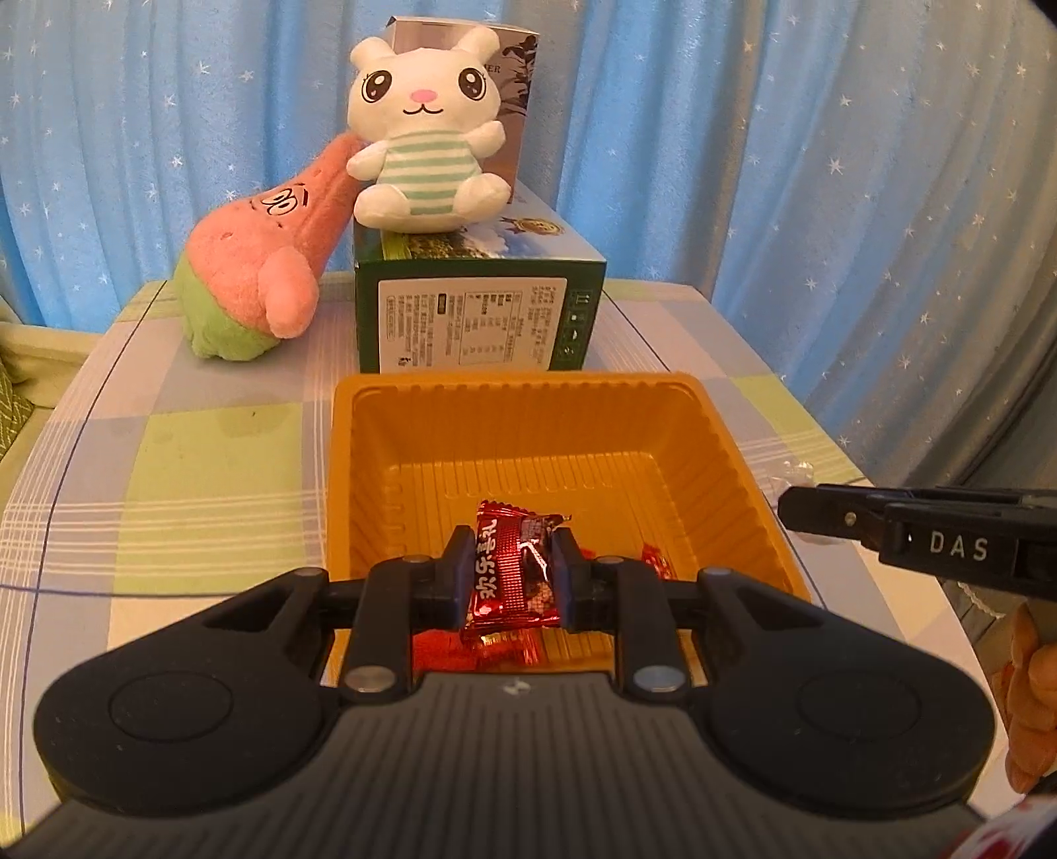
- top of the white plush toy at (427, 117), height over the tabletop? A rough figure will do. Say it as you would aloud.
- eleven inches
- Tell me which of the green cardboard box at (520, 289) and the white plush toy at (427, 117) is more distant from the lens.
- the green cardboard box
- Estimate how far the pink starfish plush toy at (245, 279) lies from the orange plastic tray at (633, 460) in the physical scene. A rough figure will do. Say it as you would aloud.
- fourteen inches
